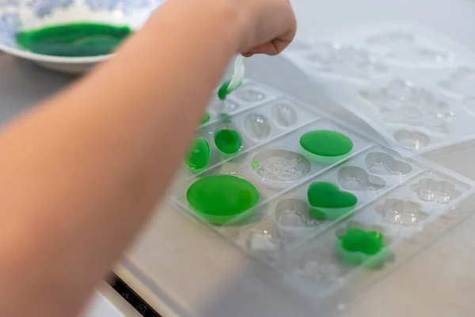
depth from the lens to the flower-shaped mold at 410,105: 0.508m
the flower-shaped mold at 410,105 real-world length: 0.062m
